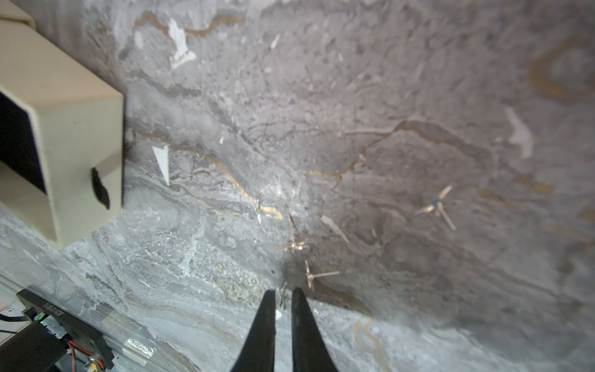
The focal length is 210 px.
### Give me the depth of the surface at (396, 144). (in cm) Tell me briefly.
About 6.2 cm.

### Taking 20 cm as the threshold, is the thin earring pin at (283, 297) beyond it from the camera?
No.

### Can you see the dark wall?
No.

### Estimate how far from the lens the surface at (390, 130) is. (in cm) Tell me briefly.
Approximately 6.1 cm.

